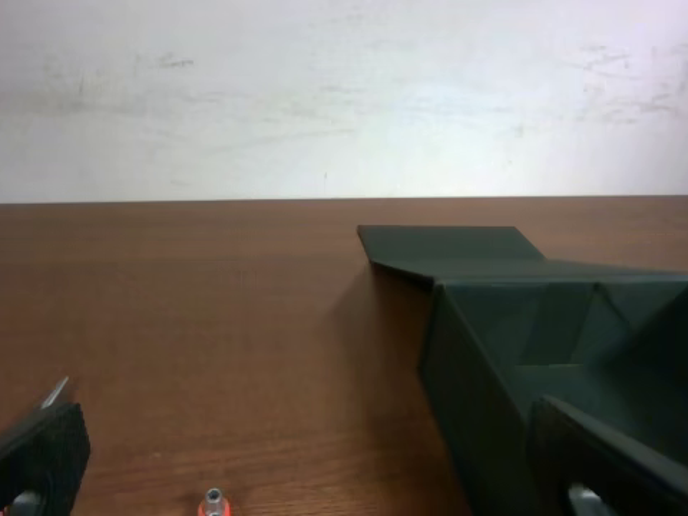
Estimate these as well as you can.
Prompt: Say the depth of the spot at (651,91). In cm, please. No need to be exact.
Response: About 67cm.

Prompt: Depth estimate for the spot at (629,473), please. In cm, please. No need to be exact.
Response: About 7cm.

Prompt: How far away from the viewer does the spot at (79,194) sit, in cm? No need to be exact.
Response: About 56cm.

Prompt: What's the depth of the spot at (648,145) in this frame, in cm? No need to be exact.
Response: About 72cm.

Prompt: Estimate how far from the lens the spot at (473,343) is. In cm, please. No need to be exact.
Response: About 27cm.

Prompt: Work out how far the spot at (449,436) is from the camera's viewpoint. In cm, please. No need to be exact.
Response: About 30cm.

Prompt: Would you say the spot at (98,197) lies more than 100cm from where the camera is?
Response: No.

